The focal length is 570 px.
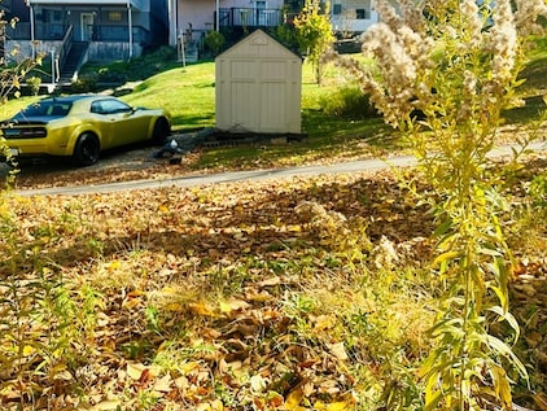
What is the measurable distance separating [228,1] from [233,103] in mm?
23680

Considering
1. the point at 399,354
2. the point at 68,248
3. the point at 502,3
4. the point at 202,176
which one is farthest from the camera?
the point at 202,176

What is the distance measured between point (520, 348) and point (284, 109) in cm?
1133

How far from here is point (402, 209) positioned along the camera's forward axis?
5.53 m

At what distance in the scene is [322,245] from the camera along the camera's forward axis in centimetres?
446

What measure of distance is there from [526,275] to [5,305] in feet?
10.7

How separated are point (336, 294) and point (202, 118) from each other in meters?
14.3

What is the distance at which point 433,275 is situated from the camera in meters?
3.30

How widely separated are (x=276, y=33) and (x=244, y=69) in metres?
17.3

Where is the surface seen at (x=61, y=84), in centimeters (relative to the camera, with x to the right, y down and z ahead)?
(-1003, -571, 2692)

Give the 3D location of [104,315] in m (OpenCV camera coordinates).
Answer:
(-0.99, 0.64, 3.39)

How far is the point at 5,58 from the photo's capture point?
7.25 meters

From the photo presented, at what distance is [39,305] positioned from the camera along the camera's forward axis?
3.08m

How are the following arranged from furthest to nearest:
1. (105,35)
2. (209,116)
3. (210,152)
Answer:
(105,35) > (209,116) > (210,152)

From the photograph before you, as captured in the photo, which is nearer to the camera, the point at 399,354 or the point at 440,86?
the point at 440,86

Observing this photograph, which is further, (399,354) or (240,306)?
(240,306)

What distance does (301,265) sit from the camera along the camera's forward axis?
13.0ft

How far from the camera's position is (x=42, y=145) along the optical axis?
11.0 metres

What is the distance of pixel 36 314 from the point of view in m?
2.84

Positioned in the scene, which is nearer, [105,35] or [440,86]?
[440,86]

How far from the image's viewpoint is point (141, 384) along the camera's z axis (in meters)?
2.66

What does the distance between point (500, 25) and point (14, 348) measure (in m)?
2.50

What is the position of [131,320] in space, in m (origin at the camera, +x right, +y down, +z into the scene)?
(-0.82, 0.66, 3.34)
